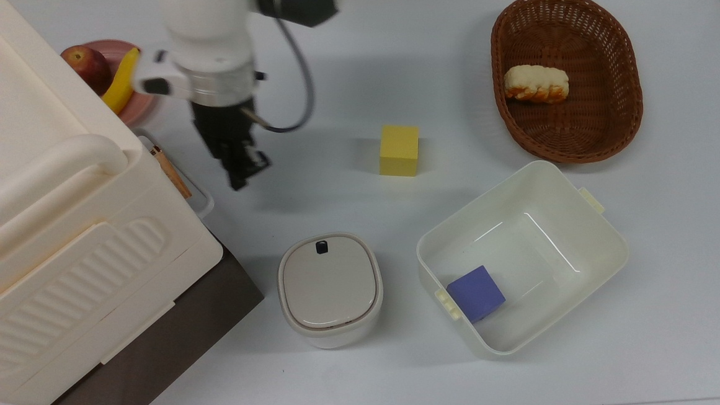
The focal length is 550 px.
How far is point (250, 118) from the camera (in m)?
0.656
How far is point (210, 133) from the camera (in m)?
0.647
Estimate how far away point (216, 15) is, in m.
0.524
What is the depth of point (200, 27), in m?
0.528
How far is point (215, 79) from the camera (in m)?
0.578
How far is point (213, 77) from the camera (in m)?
0.575
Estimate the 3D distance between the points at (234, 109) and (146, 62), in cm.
10.4
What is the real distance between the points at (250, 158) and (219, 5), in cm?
21.1
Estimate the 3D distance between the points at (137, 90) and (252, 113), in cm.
12.6
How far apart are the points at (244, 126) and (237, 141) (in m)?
0.025
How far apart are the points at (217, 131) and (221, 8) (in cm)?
16.5
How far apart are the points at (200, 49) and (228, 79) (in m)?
0.044
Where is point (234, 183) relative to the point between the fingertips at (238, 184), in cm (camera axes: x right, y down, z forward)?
0.0, -0.2, -2.0
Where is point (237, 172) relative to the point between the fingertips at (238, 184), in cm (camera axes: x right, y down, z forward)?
1.7, -1.5, -6.1
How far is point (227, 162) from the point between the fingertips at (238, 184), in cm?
7.2
